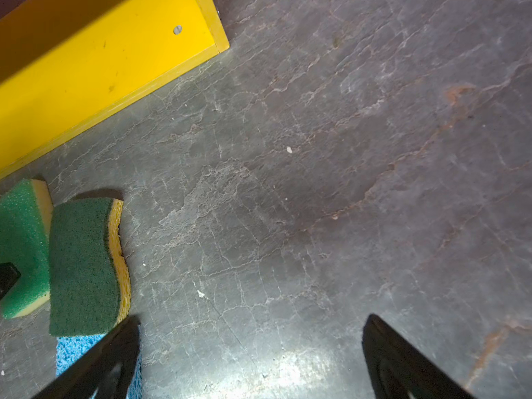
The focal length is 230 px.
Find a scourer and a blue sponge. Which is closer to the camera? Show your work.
Scourer: at (15, 221), depth: about 23.8 cm
Blue sponge: at (72, 347), depth: about 20.4 cm
Depths: 20.4 < 23.8
Closer: blue sponge
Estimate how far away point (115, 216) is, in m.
0.224
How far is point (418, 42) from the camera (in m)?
0.186
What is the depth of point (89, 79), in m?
0.252
